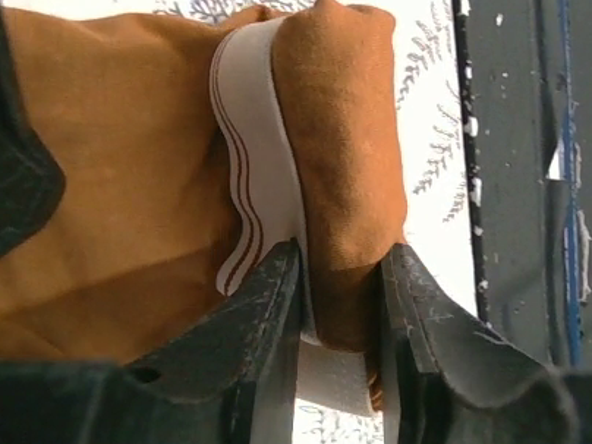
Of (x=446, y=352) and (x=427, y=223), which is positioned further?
(x=427, y=223)

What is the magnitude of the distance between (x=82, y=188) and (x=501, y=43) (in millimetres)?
167

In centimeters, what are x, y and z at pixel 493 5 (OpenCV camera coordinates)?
(7.5, -8.3, 23.0)

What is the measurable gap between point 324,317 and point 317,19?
0.060 meters

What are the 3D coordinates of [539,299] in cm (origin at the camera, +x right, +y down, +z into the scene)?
(10.9, 3.5, 27.3)

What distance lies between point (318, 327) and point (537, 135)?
16.7 centimetres

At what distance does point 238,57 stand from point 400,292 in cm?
6.4

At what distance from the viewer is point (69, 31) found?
0.459ft

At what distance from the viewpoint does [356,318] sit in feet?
0.427

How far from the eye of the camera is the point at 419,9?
21.0 cm

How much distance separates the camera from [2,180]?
11.2 centimetres

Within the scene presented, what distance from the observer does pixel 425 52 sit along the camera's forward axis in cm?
21.4

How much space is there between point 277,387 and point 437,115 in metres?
0.146

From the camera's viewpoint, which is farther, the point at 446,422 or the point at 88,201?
the point at 88,201

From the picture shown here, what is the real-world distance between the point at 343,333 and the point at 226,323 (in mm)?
42

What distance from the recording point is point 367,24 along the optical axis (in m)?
0.124

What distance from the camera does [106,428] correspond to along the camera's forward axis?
0.044 meters

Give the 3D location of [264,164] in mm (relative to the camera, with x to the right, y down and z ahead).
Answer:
(-7, -13, 139)

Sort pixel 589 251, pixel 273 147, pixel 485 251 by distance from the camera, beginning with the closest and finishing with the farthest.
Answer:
pixel 273 147
pixel 485 251
pixel 589 251

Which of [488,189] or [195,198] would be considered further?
[488,189]

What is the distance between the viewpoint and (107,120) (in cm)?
14.7

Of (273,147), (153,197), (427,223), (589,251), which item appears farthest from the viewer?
(589,251)

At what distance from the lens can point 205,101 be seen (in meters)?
0.157
